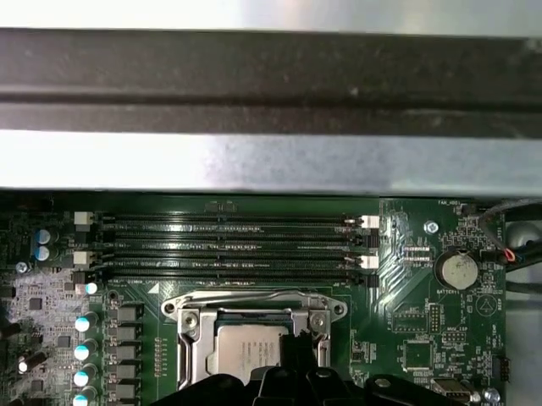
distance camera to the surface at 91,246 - 17.3 cm.
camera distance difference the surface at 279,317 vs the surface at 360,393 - 8.3 cm.
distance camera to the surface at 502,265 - 17.7 cm.
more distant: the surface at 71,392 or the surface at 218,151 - The surface at 71,392.
